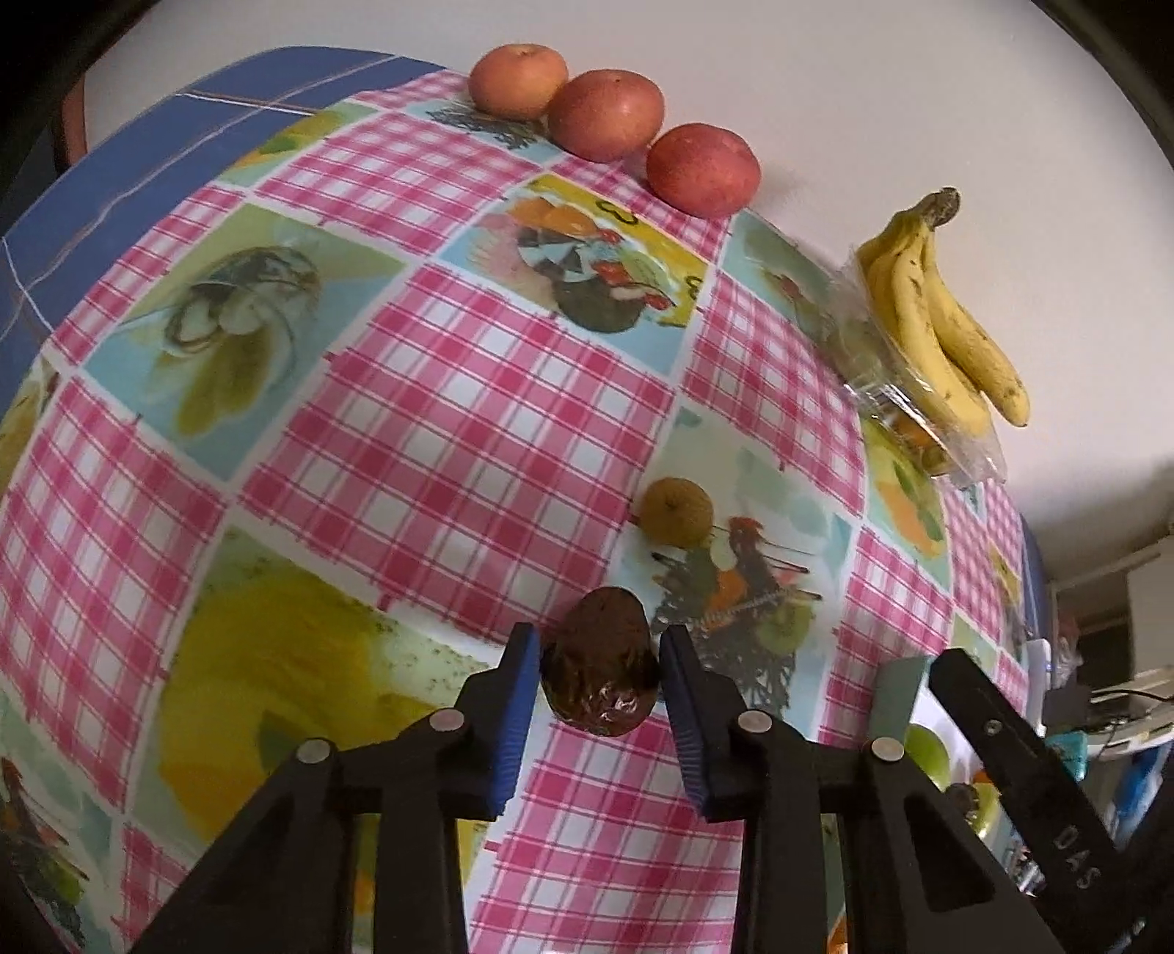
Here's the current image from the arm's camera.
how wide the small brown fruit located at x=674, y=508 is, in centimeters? about 2.6 centimeters
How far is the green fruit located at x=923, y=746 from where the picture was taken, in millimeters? about 154 millimeters
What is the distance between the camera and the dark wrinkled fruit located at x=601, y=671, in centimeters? about 11.3 centimeters
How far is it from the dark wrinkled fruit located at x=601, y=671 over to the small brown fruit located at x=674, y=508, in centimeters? about 6.2 centimeters
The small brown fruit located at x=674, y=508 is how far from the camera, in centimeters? about 15.1 centimeters
